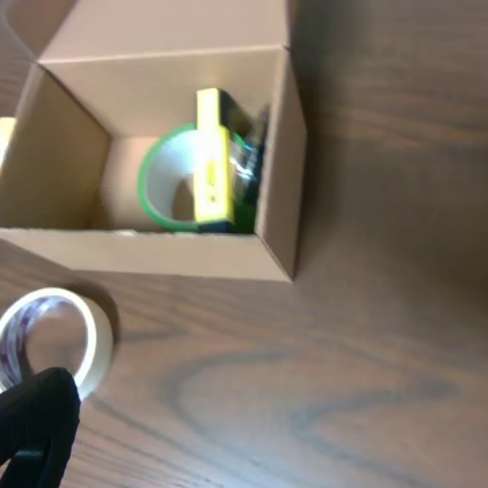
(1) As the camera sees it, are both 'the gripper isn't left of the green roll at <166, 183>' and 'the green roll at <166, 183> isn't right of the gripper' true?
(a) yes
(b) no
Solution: a
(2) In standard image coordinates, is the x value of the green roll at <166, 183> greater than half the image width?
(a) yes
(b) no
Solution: b
